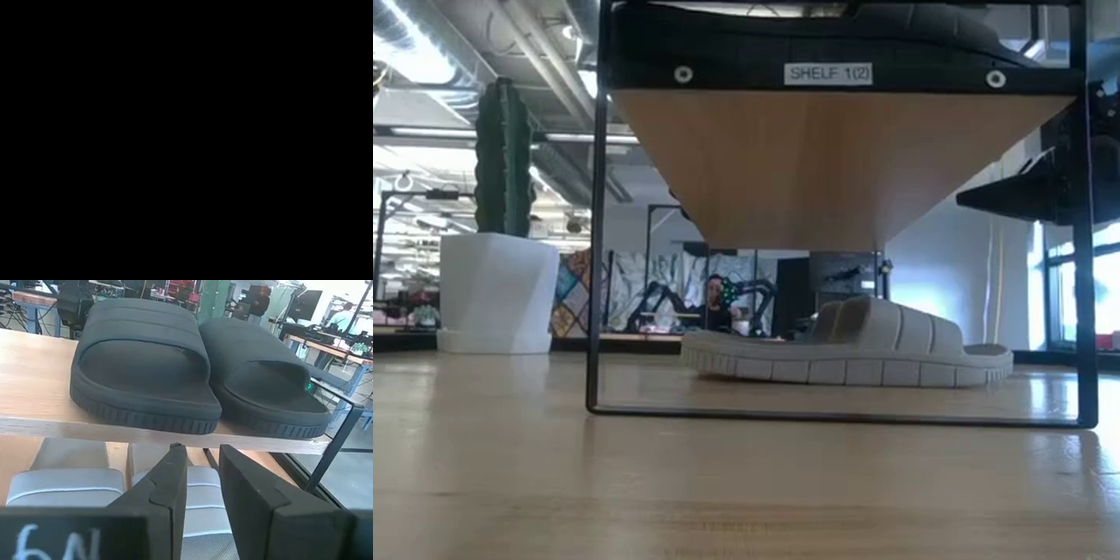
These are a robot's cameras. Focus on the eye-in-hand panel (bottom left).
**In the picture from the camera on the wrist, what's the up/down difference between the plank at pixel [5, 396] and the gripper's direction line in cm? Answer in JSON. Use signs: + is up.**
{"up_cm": 1.6}

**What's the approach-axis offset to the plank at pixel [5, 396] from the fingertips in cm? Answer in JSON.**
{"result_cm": 4.8}

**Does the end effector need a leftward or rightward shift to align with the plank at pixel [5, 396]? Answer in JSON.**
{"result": "left"}

